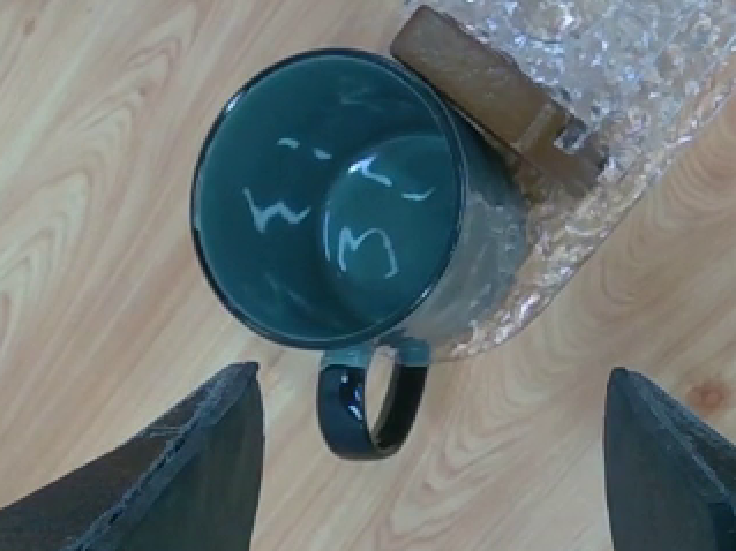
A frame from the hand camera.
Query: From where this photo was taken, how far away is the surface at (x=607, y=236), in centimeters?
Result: Close to 35.3 cm.
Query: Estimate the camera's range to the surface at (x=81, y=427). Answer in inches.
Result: About 17.3 in from the camera.
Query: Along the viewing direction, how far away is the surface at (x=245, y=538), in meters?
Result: I'd estimate 0.135 m.
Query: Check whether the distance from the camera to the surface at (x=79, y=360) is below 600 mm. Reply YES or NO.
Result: YES
